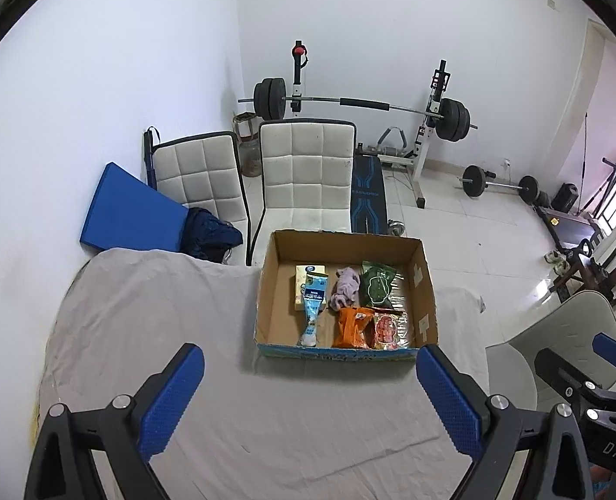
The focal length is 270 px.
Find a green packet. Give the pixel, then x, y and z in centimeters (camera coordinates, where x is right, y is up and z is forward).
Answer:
[377,284], at (14.8, -7.1, 55.0)

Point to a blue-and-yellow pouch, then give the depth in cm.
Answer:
(312, 297), 51.7 cm

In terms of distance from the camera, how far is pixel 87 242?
2.022 ft

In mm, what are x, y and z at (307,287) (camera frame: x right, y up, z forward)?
(-1, -74, 521)

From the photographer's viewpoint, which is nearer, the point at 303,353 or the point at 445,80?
the point at 303,353

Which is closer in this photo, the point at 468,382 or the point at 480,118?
the point at 468,382

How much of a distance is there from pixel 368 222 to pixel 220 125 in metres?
1.172

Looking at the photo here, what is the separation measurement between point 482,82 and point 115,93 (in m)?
2.344

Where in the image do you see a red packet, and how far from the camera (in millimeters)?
(386, 329), 496 millimeters

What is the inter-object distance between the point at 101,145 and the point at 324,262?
0.831 metres

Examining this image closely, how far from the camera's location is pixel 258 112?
1.588m

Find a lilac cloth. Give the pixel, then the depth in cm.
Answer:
(346, 287), 54.5 cm

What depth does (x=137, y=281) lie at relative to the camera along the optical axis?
1.959 feet

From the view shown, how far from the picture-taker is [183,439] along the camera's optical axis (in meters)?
0.378

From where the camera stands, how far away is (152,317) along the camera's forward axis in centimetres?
54.4

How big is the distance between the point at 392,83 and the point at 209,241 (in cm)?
173.3

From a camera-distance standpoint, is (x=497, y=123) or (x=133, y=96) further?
(x=497, y=123)

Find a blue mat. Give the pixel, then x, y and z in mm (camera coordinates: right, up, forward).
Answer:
(129, 210), at (-620, 150, 771)

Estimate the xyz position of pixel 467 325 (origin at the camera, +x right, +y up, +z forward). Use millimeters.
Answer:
(384, -174, 538)

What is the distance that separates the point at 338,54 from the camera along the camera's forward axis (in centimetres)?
154.6

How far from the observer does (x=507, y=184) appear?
6.938 ft

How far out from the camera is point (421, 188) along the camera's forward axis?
202.9 centimetres

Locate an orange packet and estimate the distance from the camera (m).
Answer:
[351, 327], 0.487 m
